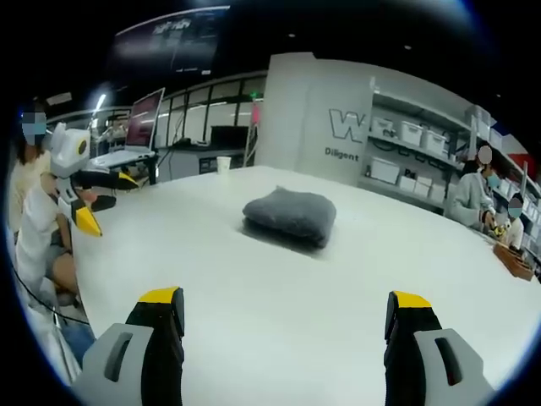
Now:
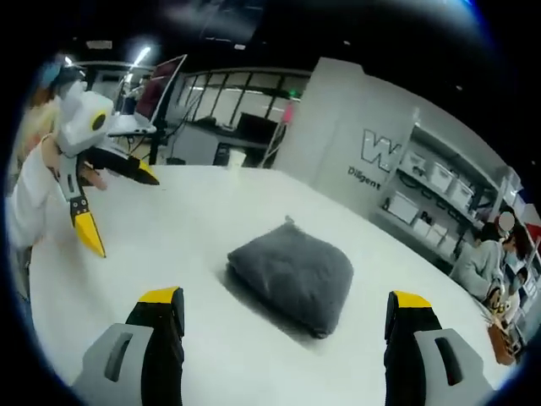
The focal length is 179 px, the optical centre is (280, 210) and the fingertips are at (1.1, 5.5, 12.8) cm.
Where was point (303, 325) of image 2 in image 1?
[304, 238]
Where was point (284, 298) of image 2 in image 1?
[286, 224]
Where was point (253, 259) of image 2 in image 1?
[259, 207]
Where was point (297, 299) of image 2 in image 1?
[295, 222]
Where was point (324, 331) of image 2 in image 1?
[320, 239]
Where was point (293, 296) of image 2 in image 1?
[293, 220]
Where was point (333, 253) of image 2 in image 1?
[318, 198]
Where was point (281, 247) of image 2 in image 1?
[278, 200]
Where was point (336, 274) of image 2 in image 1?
[323, 207]
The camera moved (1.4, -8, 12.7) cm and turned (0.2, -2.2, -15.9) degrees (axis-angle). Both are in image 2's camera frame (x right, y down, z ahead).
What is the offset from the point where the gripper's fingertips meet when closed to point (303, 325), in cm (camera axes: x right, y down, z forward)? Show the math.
Same point in image 1: (304, 238)
Lens distortion: too large to triangulate
Depth: about 22.0 cm
Right of the camera: about 3.2 cm
Down from the camera: about 16.7 cm
From the fingertips = (right, down, depth) - fingertips = (3.2, 16.7, 22.0) - (1.1, 5.5, 12.8) = (2.1, 11.2, 9.2) cm
Is that point where the fingertips would close? no
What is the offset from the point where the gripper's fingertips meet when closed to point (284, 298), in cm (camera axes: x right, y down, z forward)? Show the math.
Same point in image 1: (286, 224)
Lens distortion: too large to triangulate
Depth: about 20.6 cm
Right of the camera: about 0.5 cm
Down from the camera: about 11.0 cm
From the fingertips = (right, down, depth) - fingertips = (0.5, 11.0, 20.6) - (1.1, 5.5, 12.8) = (-0.6, 5.5, 7.8) cm
Is that point where the fingertips would close? no
